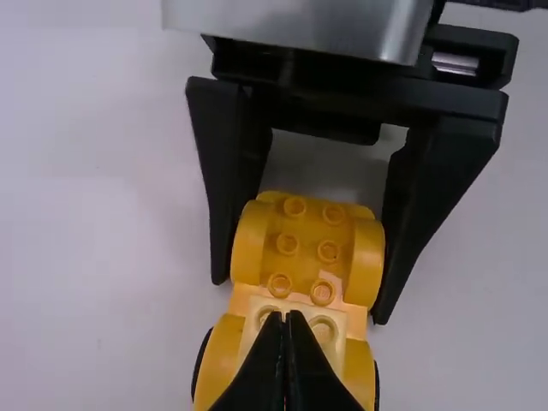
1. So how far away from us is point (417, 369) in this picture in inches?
The camera depth at point (417, 369) is 5.2 inches.
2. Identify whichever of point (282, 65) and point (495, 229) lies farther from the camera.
For point (282, 65) versus point (495, 229), the deeper object is point (495, 229).
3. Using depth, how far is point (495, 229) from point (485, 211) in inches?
From point (495, 229) to point (485, 211) it is 0.4 inches.
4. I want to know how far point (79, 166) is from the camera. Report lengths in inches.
The distance from the camera to point (79, 166) comes out to 6.8 inches.
